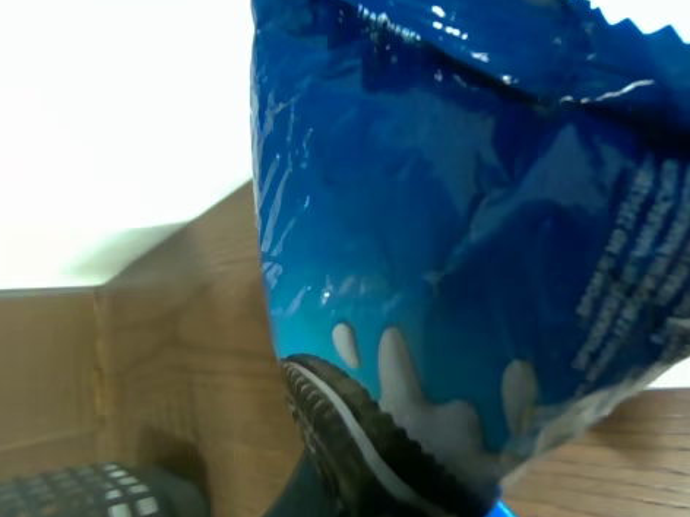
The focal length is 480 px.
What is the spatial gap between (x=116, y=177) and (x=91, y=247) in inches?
9.35

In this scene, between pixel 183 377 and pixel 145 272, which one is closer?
pixel 183 377

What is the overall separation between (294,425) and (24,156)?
0.250 metres

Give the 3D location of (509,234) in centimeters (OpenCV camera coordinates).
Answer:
(2.5, -0.4, 7.0)

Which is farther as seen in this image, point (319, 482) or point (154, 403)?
point (154, 403)

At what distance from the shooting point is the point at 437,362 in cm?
6.8

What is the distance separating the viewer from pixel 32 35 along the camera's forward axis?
0.645 feet

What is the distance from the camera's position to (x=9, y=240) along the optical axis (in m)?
0.486

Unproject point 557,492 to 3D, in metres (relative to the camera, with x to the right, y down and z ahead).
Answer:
(0.088, 0.097, 0.190)

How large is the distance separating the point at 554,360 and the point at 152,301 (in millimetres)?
579

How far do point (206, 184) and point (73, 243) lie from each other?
0.749 feet

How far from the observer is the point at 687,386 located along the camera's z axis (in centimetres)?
15.4

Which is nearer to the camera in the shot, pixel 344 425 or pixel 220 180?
pixel 344 425

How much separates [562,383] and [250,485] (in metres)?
0.384

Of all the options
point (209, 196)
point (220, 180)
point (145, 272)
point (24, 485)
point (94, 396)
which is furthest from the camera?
point (94, 396)

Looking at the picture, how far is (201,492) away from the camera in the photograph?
0.475 m

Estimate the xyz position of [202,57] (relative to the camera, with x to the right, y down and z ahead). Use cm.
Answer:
(-6.6, -9.4, 22.3)

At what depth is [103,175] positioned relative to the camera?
1.159 ft

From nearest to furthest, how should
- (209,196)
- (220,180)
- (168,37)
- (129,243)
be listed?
(168,37)
(220,180)
(209,196)
(129,243)

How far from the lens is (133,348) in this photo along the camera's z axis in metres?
0.641

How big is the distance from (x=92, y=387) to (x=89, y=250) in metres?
0.292

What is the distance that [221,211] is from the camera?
433 millimetres

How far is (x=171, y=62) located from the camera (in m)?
0.224
